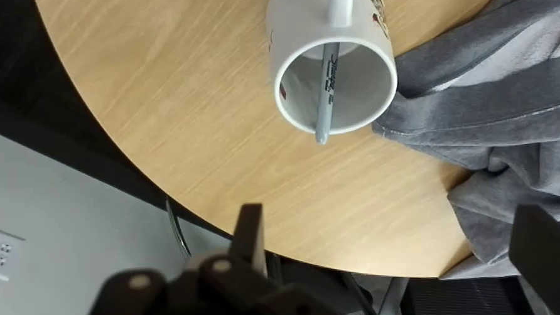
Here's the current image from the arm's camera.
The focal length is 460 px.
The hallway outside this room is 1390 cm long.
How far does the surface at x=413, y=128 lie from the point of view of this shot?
45.1cm
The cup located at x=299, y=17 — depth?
32.1cm
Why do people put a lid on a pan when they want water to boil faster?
A lid traps heat and steam, so the water warms up more quickly.
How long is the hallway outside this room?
The hallway is 1390 cm long.
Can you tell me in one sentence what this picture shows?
A white mug with a grey marker in it lies on a round wooden table next to some bunched grey fabric, with dark gripper parts at the bottom edge.
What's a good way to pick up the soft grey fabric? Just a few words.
Pinch a fold and lift
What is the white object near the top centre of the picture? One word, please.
Mug
